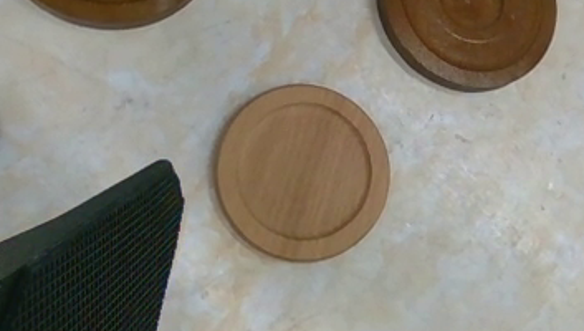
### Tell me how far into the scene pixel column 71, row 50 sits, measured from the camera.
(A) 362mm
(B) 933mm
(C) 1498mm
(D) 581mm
A

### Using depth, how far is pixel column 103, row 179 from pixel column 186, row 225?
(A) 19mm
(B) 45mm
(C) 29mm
B

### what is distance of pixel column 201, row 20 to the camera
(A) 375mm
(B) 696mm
A

